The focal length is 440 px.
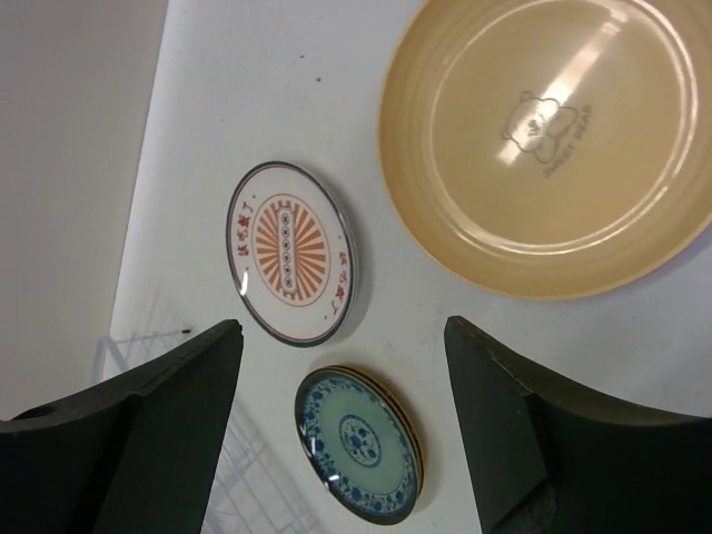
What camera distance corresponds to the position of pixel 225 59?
1.454 ft

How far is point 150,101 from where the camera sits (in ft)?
1.801

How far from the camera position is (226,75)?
447 mm

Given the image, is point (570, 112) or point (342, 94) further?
point (342, 94)

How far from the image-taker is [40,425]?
0.062m

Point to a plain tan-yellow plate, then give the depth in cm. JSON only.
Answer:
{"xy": [551, 138], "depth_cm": 25.7}

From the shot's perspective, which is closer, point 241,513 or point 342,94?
point 342,94

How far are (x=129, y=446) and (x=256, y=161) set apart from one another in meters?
0.400

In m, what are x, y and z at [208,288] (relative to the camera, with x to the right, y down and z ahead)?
(-0.190, 0.023, 0.558)

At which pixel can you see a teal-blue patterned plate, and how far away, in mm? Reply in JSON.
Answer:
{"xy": [359, 441], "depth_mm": 415}

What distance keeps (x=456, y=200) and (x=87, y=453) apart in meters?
0.266

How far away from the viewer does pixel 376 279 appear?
379 millimetres

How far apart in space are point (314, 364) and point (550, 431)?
40.3 cm

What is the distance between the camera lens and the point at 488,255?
0.287 m

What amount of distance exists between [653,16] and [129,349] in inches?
32.56

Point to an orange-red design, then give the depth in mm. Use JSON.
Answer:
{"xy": [292, 254], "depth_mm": 426}

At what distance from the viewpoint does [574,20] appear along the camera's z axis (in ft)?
0.780

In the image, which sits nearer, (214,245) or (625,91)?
(625,91)

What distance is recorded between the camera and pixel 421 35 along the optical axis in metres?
0.274

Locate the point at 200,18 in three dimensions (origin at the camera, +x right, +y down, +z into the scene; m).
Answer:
(-0.165, -0.263, 0.455)
